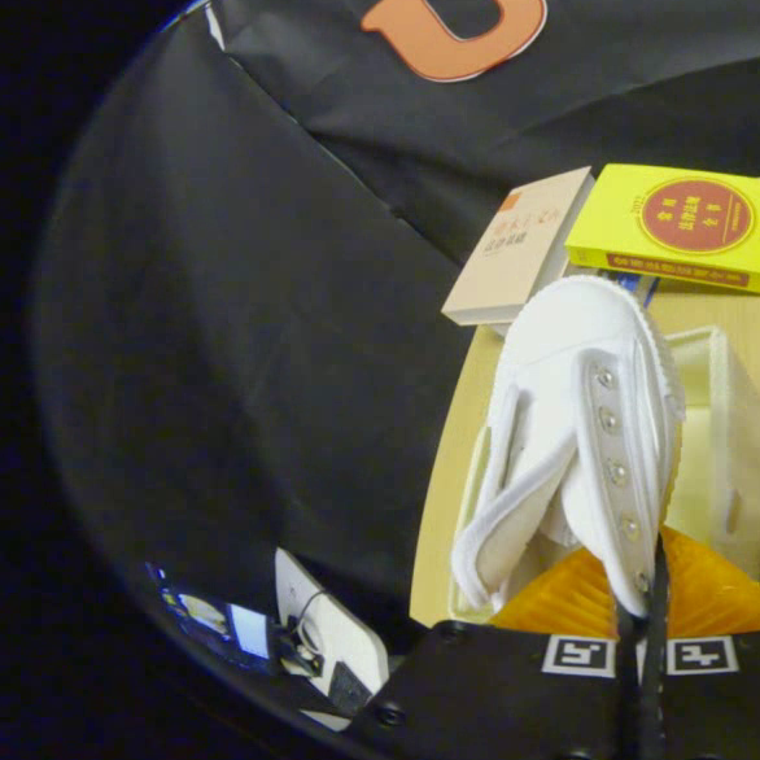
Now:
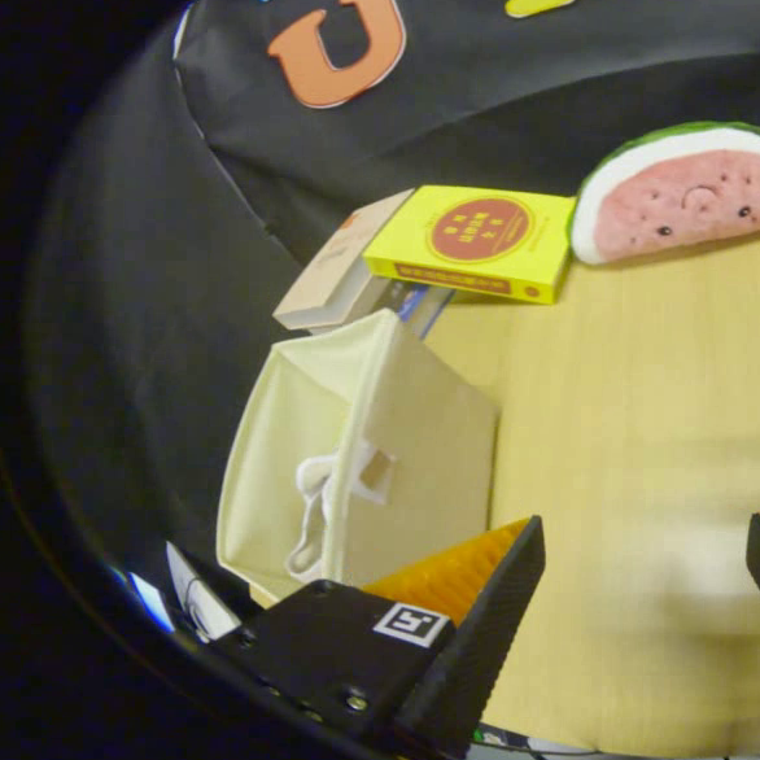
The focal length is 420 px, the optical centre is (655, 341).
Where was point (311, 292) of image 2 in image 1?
[504, 286]
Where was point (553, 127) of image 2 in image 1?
[731, 104]
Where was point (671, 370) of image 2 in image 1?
out of view
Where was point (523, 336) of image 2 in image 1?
out of view
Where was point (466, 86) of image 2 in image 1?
[628, 57]
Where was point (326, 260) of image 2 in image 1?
[497, 246]
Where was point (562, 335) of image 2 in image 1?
out of view
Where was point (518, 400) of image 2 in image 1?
out of view
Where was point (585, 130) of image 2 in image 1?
out of view
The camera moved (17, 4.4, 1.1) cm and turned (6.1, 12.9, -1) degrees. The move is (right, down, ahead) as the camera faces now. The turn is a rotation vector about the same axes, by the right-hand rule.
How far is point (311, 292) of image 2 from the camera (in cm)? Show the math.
Same point in image 1: (504, 286)
Lens distortion: too large to triangulate
Estimated depth: about 42.1 cm
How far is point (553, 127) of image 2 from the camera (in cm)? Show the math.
Same point in image 1: (731, 104)
Lens distortion: too large to triangulate
Estimated depth: about 61.1 cm
